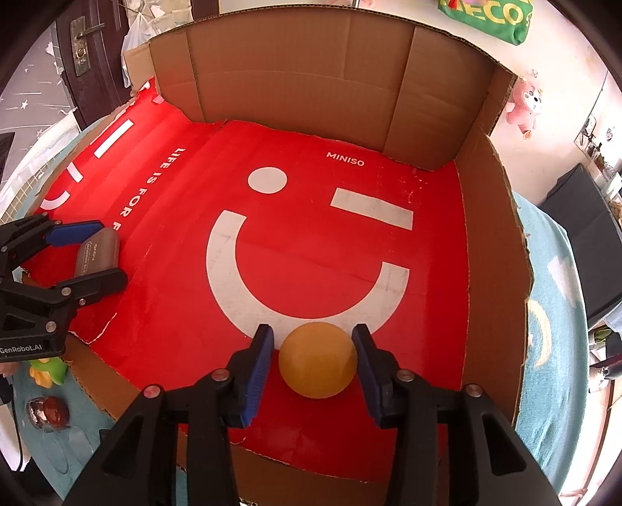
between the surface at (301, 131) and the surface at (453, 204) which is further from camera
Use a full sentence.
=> Between the surface at (301, 131) and the surface at (453, 204), the one lying at greater depth is the surface at (301, 131).
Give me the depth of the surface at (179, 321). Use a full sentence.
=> Along the camera's viewing axis, the surface at (179, 321) is 0.127 m out.
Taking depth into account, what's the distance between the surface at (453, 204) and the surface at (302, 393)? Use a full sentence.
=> A string stretched from the surface at (453, 204) to the surface at (302, 393) would measure 0.169 m.
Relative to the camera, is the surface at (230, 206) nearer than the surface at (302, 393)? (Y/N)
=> N
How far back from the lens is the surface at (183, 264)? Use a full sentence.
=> From where the picture was taken, the surface at (183, 264) is about 0.143 m away.
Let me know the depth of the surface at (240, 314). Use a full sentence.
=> Relative to the camera, the surface at (240, 314) sits at a depth of 0.132 m.
